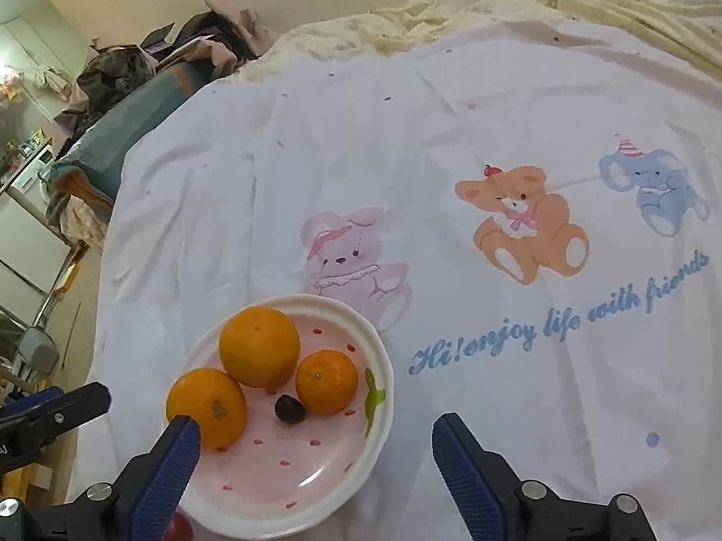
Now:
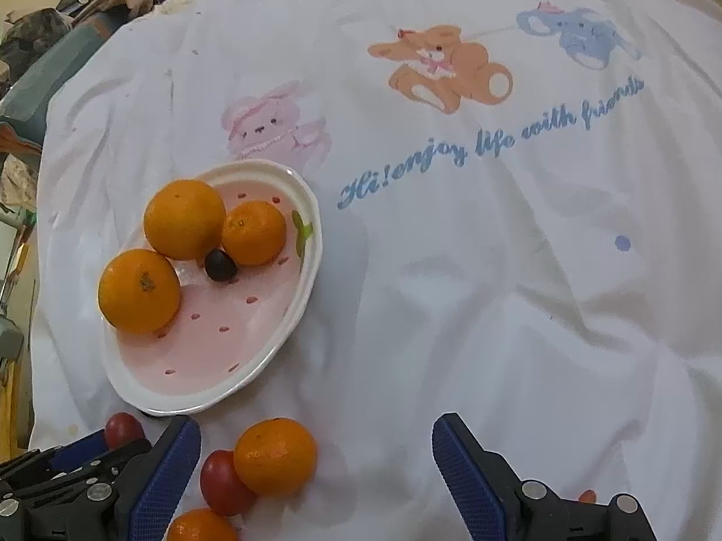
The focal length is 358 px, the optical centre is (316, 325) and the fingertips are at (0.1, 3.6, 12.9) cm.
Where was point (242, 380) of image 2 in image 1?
[301, 525]
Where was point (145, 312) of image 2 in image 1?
[212, 433]
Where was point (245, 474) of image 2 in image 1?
out of view
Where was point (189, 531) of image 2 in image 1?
out of view
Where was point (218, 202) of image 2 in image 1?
[295, 338]
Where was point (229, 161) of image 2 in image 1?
[307, 291]
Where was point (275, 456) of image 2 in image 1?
out of view
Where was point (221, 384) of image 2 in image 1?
[279, 520]
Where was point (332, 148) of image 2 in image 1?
[411, 305]
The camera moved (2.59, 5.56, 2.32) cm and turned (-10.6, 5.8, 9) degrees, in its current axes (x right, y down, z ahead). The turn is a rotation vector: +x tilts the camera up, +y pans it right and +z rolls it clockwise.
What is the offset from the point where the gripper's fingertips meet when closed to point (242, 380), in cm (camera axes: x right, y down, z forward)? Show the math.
Same point in image 1: (301, 525)
Lens distortion: too large to triangulate
Depth by eye ≈ 18.5 cm
Right of the camera ≈ -4.0 cm
Down from the camera ≈ 2.9 cm
Offset = (right, down, depth) - fingertips = (-4.0, 2.9, 18.5) - (0.1, 3.6, 12.9) = (-4.1, -0.7, 5.6) cm
If I closed now, would that point be between the fingertips? no
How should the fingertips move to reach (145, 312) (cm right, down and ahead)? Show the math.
Same point in image 1: (212, 433)
Lens distortion: too large to triangulate
Depth by eye ≈ 22.4 cm
Right of the camera ≈ -11.7 cm
Down from the camera ≈ -0.8 cm
Offset = (right, down, depth) - fingertips = (-11.7, -0.8, 22.4) - (0.1, 3.6, 12.9) = (-11.8, -4.4, 9.5) cm
If I closed now, would that point be between the fingertips? no
